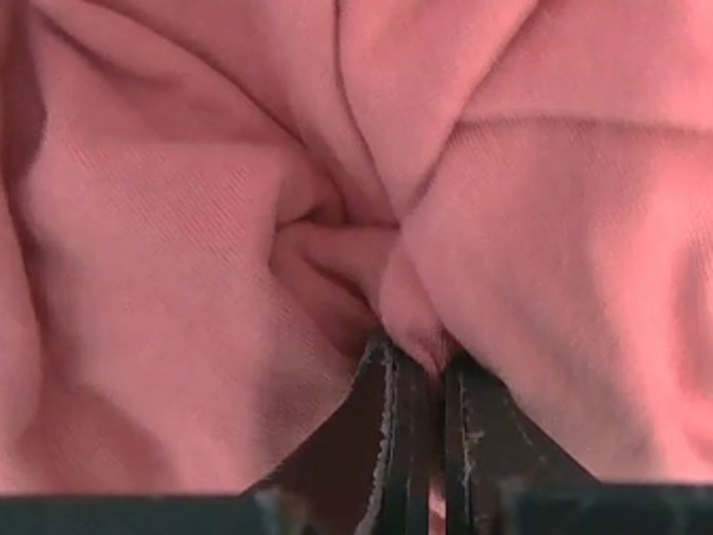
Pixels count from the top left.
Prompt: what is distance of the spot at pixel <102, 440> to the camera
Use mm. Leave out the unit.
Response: 138

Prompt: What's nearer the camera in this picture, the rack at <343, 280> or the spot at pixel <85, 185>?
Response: Not in frame

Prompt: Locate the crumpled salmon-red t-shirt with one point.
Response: <578, 160>

